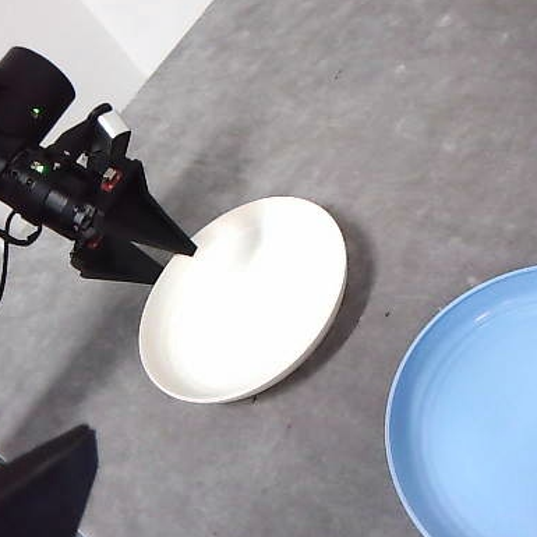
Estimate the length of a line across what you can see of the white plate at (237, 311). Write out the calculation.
Real size ≈ 19.4 cm
Edge pixels: (160, 387), (330, 216)
Apparent size = √((330 − 160)² + (387 − 216)²) = 241 px
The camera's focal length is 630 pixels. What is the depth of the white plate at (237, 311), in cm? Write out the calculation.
Depth = focal length × real size / apparent size = 630 × 19.4 / 241 = 50.7 cm
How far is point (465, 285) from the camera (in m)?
0.447
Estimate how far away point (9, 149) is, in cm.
45.0
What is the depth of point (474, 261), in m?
0.455
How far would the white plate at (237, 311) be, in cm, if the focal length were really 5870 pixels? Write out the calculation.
Depth = focal length × real size / apparent size = 5870 × 19.4 / 241 = 472.5 cm
